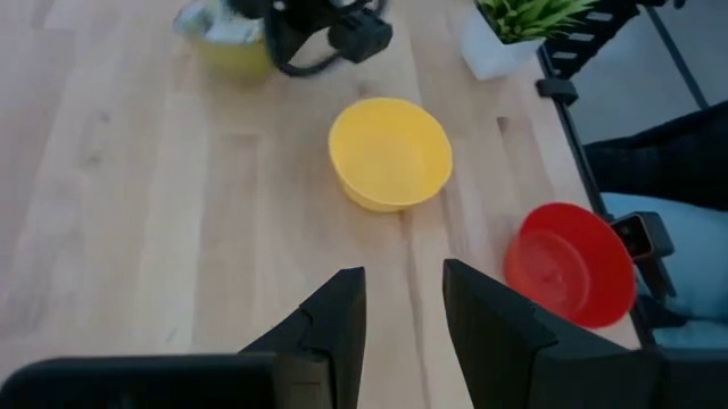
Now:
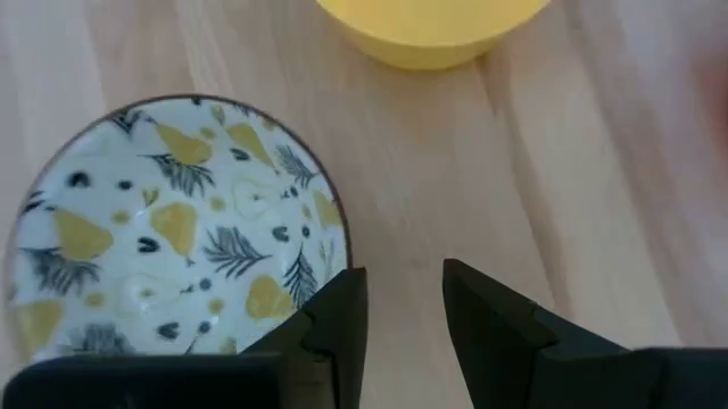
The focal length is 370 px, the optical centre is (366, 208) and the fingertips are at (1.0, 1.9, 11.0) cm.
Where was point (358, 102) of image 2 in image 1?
[338, 219]
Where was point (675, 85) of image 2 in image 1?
[483, 246]
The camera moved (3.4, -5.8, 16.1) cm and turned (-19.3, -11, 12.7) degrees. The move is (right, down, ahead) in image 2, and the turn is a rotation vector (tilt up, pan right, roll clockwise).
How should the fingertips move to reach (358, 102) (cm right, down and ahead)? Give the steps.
In image 1: (338, 219)
Lens distortion: small
With the camera's turn undone = (338, 219) rotated by (19.3, 11, -12.7) degrees = (399, 89)
Shift in x = 399 - 358 = 41 px
Pixels from centre = 399 - 366 = 33 px
Depth = (focal length * move right - pixels from centre * move ahead) / shift = (370 * 3.4 - 33 * 16.1) / 41 = (1258 - 531.3) / 41 = 726.7 / 41 = 17.7 cm
Right of the camera = (x - centre x) * depth / focal length = (358 - 366) * 17.7 / 370 = -0.4 cm
Down from the camera = (y - centre y) * depth / focal length = (102 - 208) * 17.7 / 370 = -5.1 cm
Offset = (right, down, depth) - fingertips = (-0.4, -5.1, 17.7) - (1.0, 1.9, 11.0) = (-1.4, -7.0, 6.7) cm
Between the fingers? no
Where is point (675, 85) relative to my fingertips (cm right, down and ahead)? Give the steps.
In image 1: (483, 246)
Lens distortion: small
With the camera's turn undone = (483, 246) rotated by (19.3, 11, -12.7) degrees = (565, 79)
Shift in x = 565 - 675 = -110 px
Pixels from centre = 565 - 366 = 199 px
Depth = (focal length * move right - pixels from centre * move ahead) / shift = (370 * 3.4 - 199 * 16.1) / (-110) = (1258 - 3203.9) / (-110) = -1945.9 / (-110) = 17.7 cm
Right of the camera ~ 15.0 cm
Down from the camera ~ -5.9 cm
Offset = (right, down, depth) - fingertips = (15.0, -5.9, 17.7) - (1.0, 1.9, 11.0) = (14.0, -7.8, 6.7) cm
Between the fingers? no
